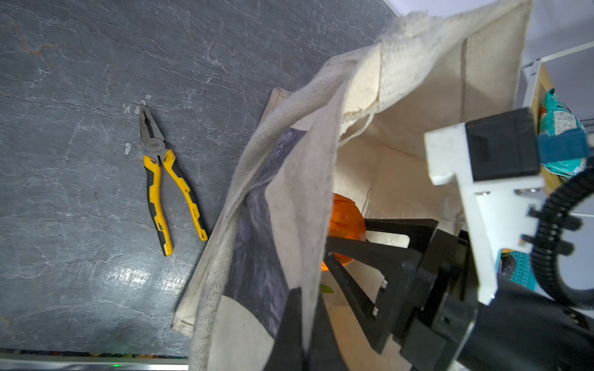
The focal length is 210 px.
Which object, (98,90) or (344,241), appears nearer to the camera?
(344,241)

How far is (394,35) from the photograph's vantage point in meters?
0.085

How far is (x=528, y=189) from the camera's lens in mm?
98

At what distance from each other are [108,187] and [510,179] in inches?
14.68

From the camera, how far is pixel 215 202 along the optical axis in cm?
31.1

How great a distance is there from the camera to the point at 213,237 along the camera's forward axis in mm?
309

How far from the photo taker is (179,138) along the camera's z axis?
29.0cm

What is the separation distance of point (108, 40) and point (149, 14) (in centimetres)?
6.0

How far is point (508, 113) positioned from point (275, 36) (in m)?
0.351

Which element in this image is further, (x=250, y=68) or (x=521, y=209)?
(x=250, y=68)

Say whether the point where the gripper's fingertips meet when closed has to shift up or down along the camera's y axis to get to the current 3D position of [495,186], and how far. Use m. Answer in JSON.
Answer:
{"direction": "up", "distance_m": 0.049}

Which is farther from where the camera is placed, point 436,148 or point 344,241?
point 344,241

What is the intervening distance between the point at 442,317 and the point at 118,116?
364 mm

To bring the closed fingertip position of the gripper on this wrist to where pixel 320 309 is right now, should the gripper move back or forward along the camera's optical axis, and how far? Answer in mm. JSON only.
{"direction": "back", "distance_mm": 28}

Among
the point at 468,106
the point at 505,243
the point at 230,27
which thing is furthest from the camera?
the point at 230,27

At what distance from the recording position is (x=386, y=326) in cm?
12.2

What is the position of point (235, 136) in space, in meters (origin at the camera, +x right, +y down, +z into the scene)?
(-0.100, -0.068, 0.323)

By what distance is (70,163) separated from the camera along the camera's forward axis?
0.242 m

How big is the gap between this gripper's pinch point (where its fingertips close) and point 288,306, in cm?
1.6

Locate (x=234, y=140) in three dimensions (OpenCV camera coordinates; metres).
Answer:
(-0.102, -0.061, 0.322)

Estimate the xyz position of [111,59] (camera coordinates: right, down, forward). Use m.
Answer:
(-0.234, -0.143, 0.258)

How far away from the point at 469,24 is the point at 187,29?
0.335m

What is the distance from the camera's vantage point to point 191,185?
297mm

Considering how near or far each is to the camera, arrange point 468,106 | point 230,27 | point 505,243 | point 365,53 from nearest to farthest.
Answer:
point 365,53 → point 505,243 → point 468,106 → point 230,27

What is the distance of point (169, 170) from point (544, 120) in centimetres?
68.7

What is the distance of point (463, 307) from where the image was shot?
0.093 m

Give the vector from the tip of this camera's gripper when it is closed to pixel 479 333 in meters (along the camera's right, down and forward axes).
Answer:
(0.095, 0.023, 0.015)
